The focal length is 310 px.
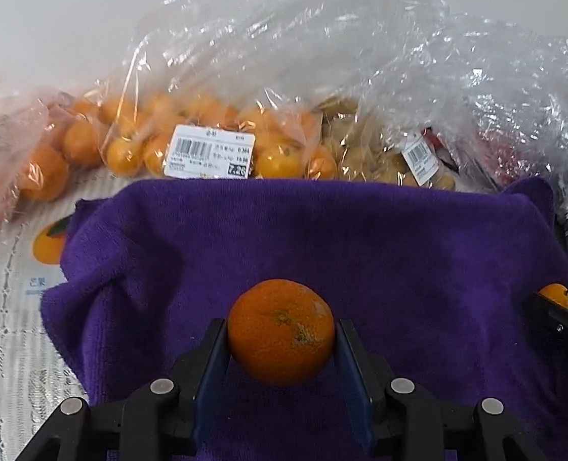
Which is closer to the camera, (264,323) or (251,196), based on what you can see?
(264,323)

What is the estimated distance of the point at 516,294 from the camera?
0.618 feet

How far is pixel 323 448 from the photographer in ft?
0.38

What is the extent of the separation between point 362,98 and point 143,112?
0.551 feet

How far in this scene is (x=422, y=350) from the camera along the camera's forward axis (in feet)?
0.51

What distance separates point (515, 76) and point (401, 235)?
19.2cm

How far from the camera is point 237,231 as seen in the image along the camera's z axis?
0.17m

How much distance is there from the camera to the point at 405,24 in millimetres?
211

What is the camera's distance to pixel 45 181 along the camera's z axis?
165 millimetres

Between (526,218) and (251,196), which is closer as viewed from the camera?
(251,196)

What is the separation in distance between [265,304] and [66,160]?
0.19 metres

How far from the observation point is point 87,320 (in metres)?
0.11

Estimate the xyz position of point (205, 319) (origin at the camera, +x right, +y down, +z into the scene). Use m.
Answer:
(-0.040, 0.045, 0.149)

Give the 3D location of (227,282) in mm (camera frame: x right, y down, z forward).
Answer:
(-30, 28, 164)

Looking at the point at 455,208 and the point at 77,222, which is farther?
the point at 455,208

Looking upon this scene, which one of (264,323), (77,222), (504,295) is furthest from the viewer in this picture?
(504,295)

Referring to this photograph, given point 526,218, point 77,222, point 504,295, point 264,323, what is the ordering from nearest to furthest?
point 264,323 → point 77,222 → point 504,295 → point 526,218

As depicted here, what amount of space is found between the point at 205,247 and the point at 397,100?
18.7 cm

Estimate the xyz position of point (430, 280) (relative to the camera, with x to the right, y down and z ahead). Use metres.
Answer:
(0.096, 0.032, 0.187)

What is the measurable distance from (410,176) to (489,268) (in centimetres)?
9.5

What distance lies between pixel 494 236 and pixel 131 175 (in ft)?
0.94

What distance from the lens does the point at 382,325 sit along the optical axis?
0.16 metres

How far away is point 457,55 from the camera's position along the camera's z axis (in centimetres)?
21.3
